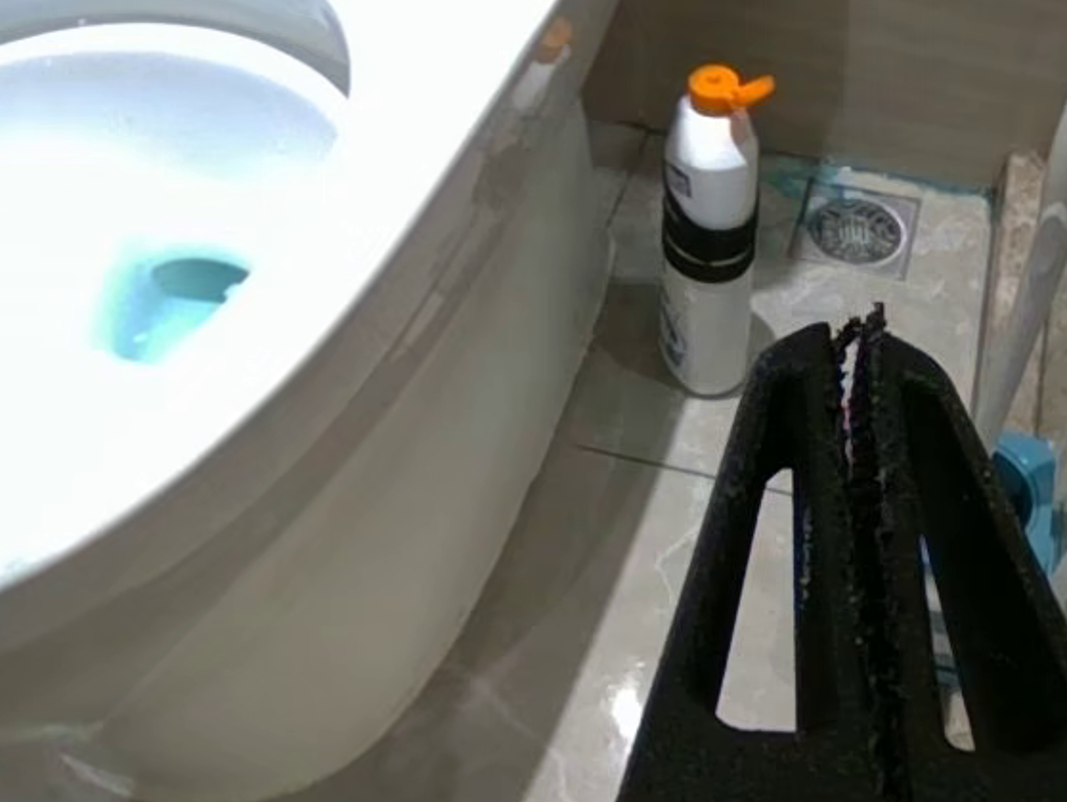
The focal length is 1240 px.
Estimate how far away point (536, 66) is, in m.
0.562
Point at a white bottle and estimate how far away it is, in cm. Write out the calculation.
Position in the image: (710, 146)
Endpoints: (663, 226), (756, 234)
Apparent size = √((756 − 663)² + (234 − 226)²) = 93 px
True size ≈ 6.3 cm
Distance from the camera = focal length × true size / apparent size = 1240 × 6.3 / 93 = 84.0 cm
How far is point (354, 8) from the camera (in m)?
0.559
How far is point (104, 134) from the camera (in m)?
0.663
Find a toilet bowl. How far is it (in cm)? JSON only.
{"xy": [48, 203], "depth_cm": 65.9}
